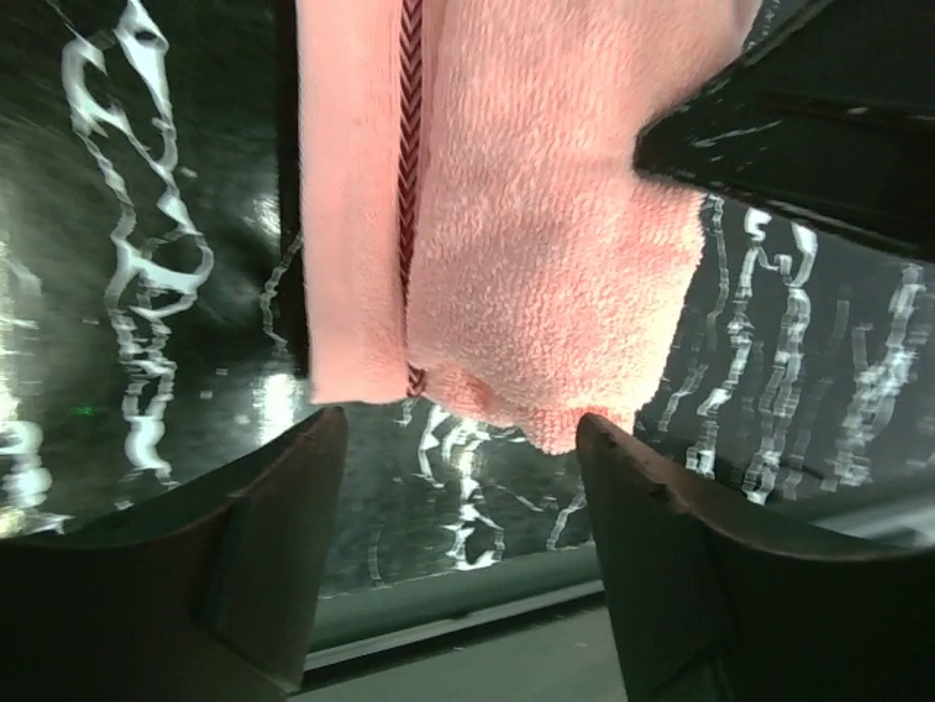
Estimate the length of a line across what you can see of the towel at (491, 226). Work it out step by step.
True span ≈ 12.1 cm
Edges: (303, 226), (699, 226)
Span in the image = 699 - 303 = 396 px
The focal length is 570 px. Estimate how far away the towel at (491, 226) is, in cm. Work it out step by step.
Depth = focal length * true span / span in the image = 570 * 12.1 / 396 = 17.4 cm
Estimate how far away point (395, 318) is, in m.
0.19
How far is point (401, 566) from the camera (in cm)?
24.9
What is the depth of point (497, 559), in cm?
27.4
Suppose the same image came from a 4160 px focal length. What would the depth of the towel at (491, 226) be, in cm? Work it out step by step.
Depth = focal length * true span / span in the image = 4160 * 12.1 / 396 = 127.1 cm
